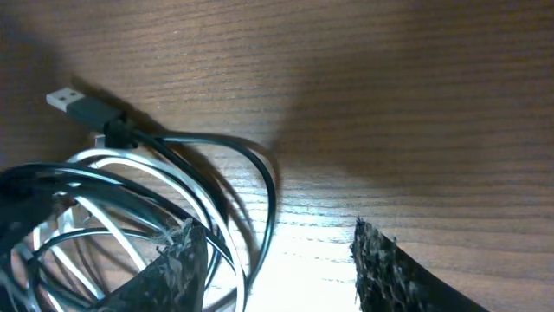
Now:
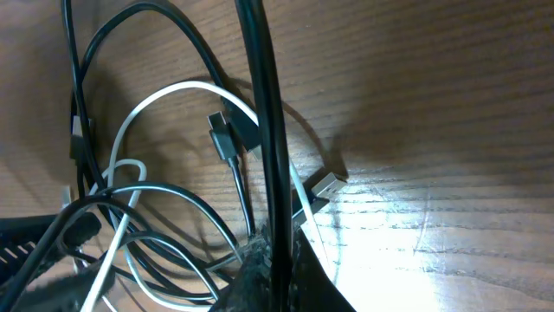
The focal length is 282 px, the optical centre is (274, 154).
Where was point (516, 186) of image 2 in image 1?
[468, 208]
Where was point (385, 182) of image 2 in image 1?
[361, 198]
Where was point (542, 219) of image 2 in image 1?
[484, 237]
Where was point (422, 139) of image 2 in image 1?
[398, 160]
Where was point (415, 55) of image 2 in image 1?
[399, 85]
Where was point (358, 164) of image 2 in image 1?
[338, 179]
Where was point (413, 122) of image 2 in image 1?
[391, 145]
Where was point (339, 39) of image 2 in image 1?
[333, 58]
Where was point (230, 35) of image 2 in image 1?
[221, 34]
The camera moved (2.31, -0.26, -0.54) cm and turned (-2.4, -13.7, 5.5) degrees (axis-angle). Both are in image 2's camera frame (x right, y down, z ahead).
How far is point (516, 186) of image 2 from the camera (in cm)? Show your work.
In image 1: (468, 208)
Lens distortion: small
Without the rotation = (468, 208) rotated by (2.4, 13.7, -5.5) degrees = (593, 180)
Shift in x = 593 - 516 = 77 px
Pixels from centre = 593 - 274 = 319 px
Depth = (focal length * move right - pixels from centre * move ahead) / shift = (282 * 2.31 - 319 * (-0.54)) / 77 = (651.42 - (-172.26)) / 77 = 823.68 / 77 = 10.7 cm
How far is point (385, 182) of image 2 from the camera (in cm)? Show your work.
In image 1: (361, 198)
Lens distortion: small
Without the rotation = (361, 198) rotated by (2.4, 13.7, -5.5) degrees = (445, 177)
Shift in x = 445 - 385 = 60 px
Pixels from centre = 445 - 274 = 171 px
Depth = (focal length * move right - pixels from centre * move ahead) / shift = (282 * 2.31 - 171 * (-0.54)) / 60 = (651.42 - (-92.34)) / 60 = 743.76 / 60 = 12.4 cm
